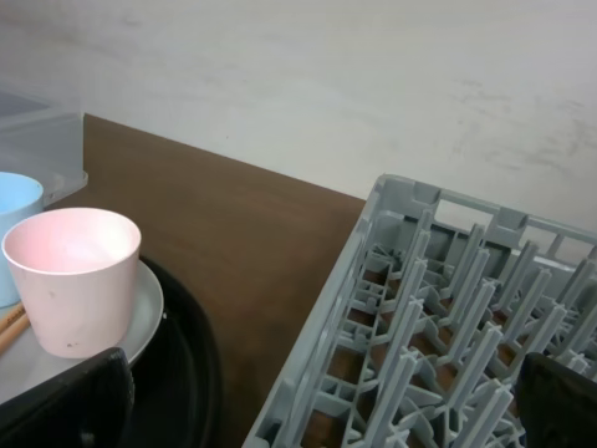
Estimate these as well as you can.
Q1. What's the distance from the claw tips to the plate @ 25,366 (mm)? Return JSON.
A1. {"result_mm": 270}

